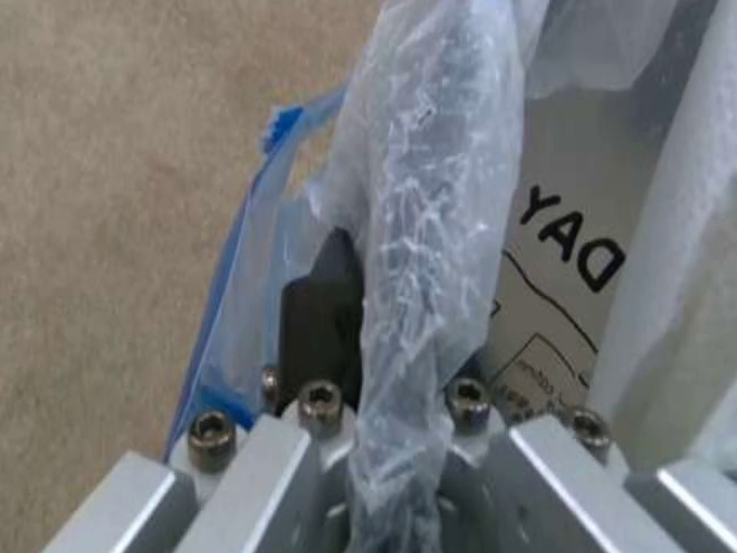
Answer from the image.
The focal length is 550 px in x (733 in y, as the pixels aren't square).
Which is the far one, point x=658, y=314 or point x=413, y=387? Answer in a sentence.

The farther one is point x=658, y=314.

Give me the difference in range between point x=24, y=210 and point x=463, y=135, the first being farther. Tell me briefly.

Roughly 318 millimetres.

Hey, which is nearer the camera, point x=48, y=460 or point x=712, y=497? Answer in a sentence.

That would be point x=712, y=497.

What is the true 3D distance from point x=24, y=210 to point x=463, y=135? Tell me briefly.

Around 440 millimetres.

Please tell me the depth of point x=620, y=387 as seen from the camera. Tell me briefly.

141 millimetres or so.

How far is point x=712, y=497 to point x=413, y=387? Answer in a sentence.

They're about 45 millimetres apart.

